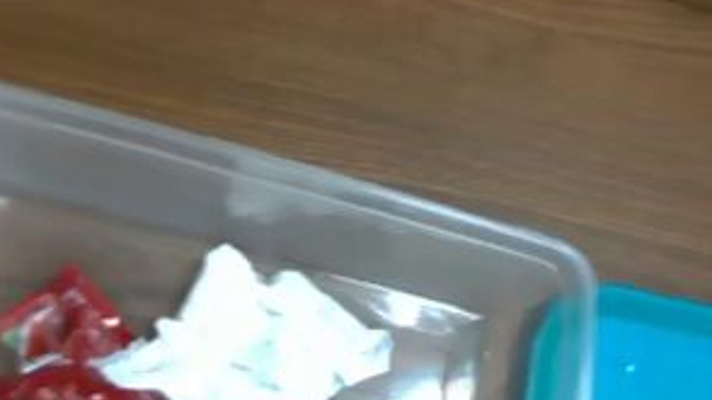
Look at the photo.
- Depth of the spot at pixel (x=347, y=166) from the viewer?
- Roughly 0.43 meters
- What's the depth to the spot at pixel (x=490, y=8)?
- Roughly 0.48 meters
- Which has the lower depth value, the spot at pixel (x=168, y=301) or the spot at pixel (x=458, y=59)?
- The spot at pixel (x=168, y=301)
- what's the real distance the spot at pixel (x=376, y=35) to the spot at pixel (x=458, y=59)
- Roughly 0.05 meters
- what depth is the spot at pixel (x=463, y=200) at
- Roughly 0.44 meters
